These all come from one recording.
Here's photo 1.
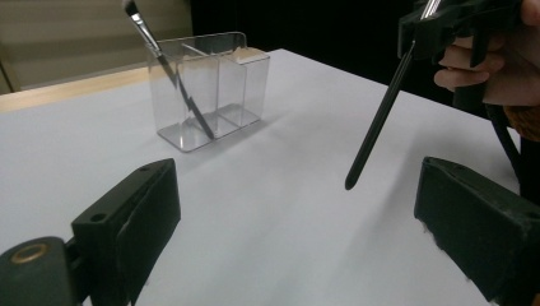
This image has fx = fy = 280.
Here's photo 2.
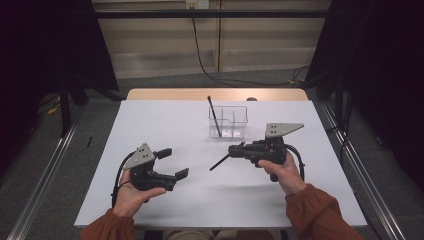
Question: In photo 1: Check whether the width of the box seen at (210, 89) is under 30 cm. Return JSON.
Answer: {"answer": true}

